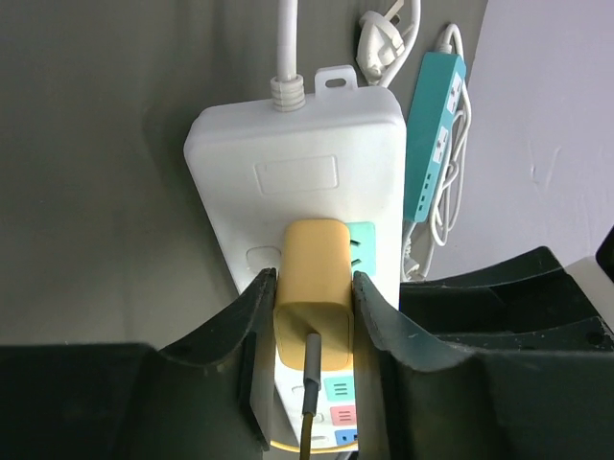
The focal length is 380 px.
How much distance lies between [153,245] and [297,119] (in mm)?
76

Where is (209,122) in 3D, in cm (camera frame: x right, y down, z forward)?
(-3.4, -3.6, 12.5)

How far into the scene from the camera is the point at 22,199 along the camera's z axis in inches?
4.10

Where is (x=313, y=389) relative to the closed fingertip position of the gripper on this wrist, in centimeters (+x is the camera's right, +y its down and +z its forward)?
(-0.1, 3.1, -3.1)

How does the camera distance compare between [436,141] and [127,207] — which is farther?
[436,141]

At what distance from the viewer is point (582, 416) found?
0.099 feet

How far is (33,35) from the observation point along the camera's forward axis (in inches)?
3.77

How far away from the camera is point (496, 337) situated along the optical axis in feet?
0.649

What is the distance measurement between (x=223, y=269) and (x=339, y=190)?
0.265 ft

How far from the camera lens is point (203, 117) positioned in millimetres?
128

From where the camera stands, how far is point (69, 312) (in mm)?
125

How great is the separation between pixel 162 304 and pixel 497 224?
586mm

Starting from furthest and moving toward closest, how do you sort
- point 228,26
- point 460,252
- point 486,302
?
point 460,252 → point 486,302 → point 228,26

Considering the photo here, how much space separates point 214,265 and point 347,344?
0.080 m

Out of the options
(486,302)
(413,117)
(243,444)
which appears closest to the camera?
(243,444)

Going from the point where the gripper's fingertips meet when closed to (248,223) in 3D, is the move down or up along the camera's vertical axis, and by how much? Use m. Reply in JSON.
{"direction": "up", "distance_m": 0.022}

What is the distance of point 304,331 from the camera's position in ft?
0.424

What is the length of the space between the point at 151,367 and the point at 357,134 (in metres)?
0.101

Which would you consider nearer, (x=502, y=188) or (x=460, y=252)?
(x=502, y=188)

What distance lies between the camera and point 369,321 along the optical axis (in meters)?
0.095

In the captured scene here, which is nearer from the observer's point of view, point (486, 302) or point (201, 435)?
point (201, 435)

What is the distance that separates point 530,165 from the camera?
0.565m

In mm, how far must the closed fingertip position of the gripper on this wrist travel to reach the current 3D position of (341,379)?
93

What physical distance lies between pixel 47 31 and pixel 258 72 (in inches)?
3.38

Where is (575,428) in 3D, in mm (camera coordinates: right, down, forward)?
(21, 16, 29)

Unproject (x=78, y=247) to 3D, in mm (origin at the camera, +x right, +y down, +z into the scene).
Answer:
(-76, 6, 121)

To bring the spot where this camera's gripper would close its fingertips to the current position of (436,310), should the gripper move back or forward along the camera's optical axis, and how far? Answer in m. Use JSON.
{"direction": "forward", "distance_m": 0.074}
